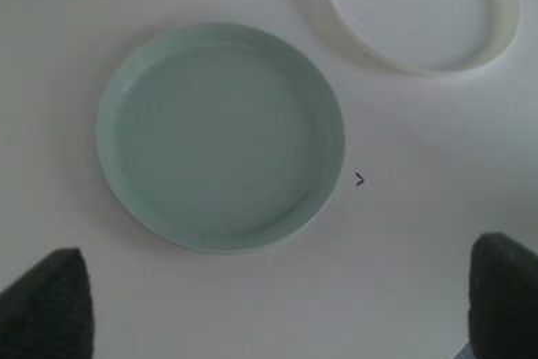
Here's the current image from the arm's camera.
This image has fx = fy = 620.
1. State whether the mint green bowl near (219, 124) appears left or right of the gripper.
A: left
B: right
A
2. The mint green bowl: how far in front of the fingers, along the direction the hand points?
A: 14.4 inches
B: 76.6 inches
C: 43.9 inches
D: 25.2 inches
A
